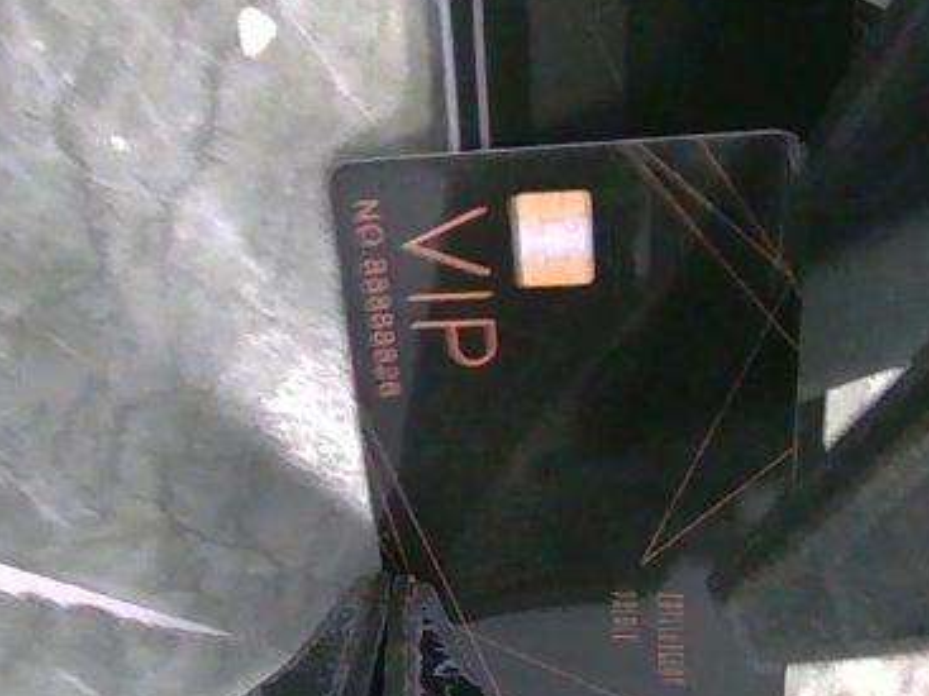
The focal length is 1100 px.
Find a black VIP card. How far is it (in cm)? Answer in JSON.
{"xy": [570, 289], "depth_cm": 13.3}
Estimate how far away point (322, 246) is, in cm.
13.2
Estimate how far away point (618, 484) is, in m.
0.145
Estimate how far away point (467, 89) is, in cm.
12.6
